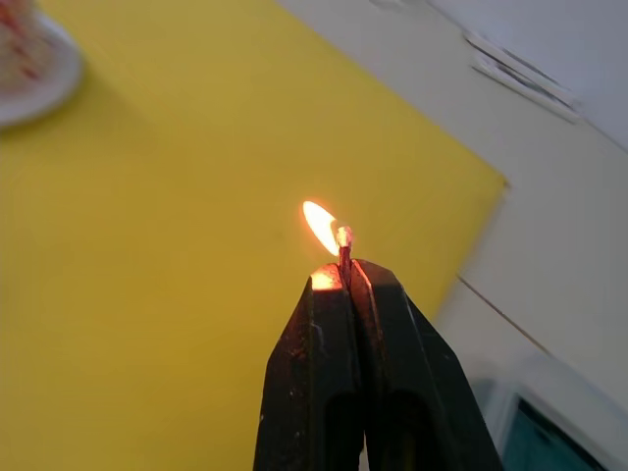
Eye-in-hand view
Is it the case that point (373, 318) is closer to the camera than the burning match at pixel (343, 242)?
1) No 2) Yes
2)
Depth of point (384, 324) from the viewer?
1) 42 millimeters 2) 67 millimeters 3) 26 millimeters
2)
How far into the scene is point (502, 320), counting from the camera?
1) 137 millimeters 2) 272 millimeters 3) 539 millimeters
2)
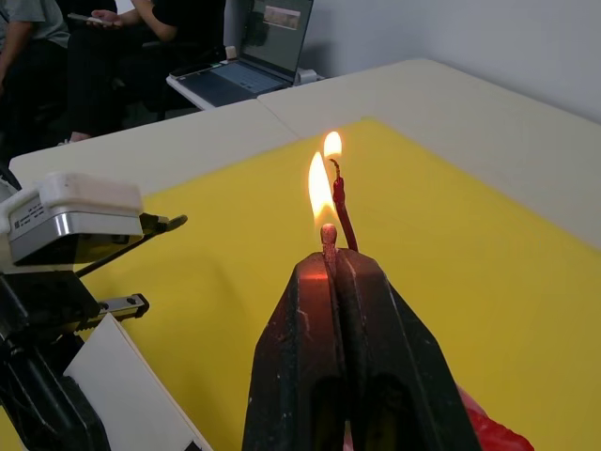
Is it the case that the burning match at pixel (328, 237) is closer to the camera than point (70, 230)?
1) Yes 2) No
1)
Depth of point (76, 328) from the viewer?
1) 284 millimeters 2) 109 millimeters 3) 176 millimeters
3)
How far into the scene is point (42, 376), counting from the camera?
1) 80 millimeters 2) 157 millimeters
2)
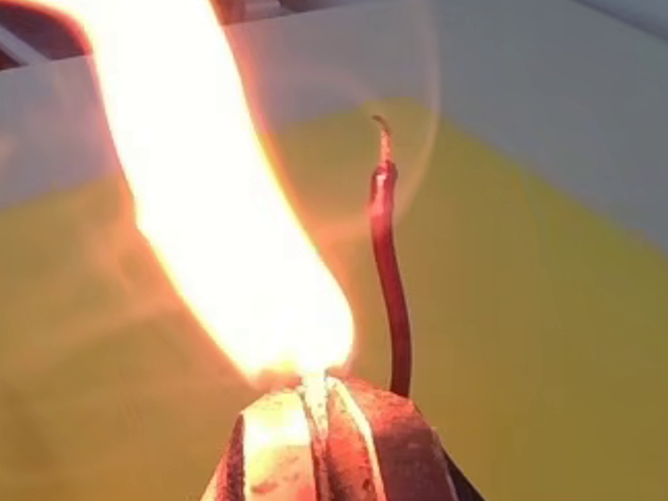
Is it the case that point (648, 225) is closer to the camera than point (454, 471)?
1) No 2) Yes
1)
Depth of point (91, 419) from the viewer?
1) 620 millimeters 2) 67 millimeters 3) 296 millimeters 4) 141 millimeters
3)
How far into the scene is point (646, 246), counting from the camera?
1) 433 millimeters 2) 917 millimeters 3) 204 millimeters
1)
